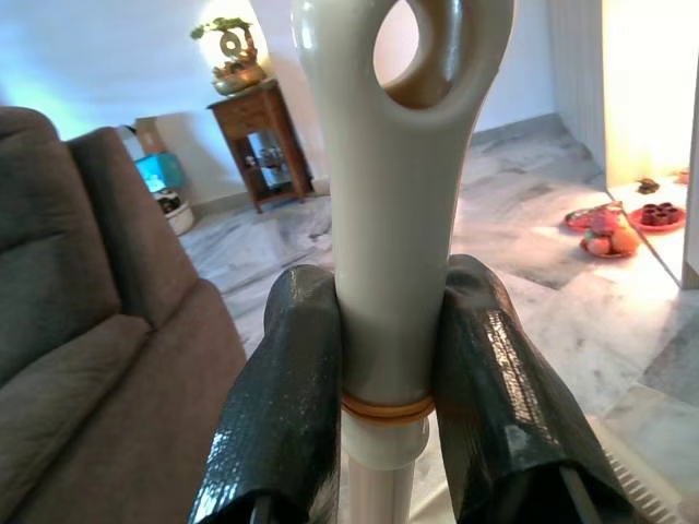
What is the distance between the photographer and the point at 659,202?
1.470m

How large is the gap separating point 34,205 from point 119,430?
410 mm

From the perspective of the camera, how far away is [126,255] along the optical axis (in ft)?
2.801

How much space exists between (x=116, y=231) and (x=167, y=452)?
0.425 metres

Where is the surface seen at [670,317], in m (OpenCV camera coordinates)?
(0.787, 0.143, 1.102)

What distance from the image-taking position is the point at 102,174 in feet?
2.765

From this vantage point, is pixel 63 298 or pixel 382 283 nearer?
pixel 382 283

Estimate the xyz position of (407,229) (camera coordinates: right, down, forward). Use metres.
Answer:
(0.009, -0.005, 0.071)

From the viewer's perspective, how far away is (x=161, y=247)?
3.003 feet

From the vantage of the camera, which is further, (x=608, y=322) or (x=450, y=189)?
(x=608, y=322)

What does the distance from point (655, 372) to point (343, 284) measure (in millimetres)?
1155

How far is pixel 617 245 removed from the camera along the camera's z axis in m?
1.336

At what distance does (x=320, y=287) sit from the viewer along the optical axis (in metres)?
0.085

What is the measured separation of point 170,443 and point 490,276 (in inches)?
35.11

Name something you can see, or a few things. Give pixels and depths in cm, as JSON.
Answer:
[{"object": "cream broom handle", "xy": [392, 163], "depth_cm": 6.5}]

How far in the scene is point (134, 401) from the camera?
0.783 metres

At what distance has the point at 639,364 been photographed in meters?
1.019

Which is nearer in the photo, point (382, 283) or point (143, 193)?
point (382, 283)
